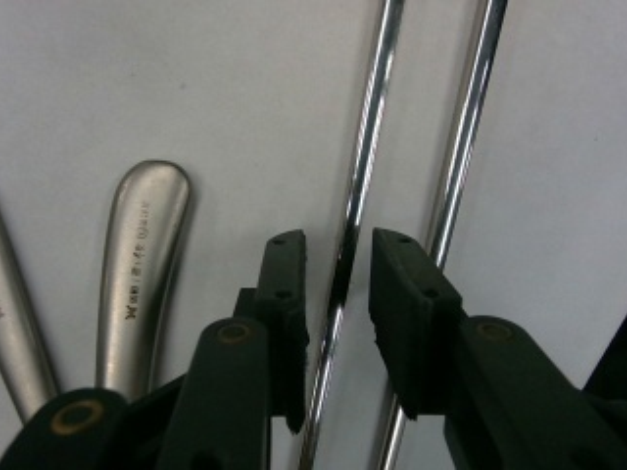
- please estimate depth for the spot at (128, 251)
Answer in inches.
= 4.2
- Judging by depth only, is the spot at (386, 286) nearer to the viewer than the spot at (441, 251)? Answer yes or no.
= Yes.
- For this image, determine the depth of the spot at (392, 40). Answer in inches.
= 4.6
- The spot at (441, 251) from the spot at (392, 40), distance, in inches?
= 2.4
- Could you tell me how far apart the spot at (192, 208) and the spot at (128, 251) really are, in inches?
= 0.8
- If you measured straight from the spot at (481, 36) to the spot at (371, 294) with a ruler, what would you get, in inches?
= 3.1
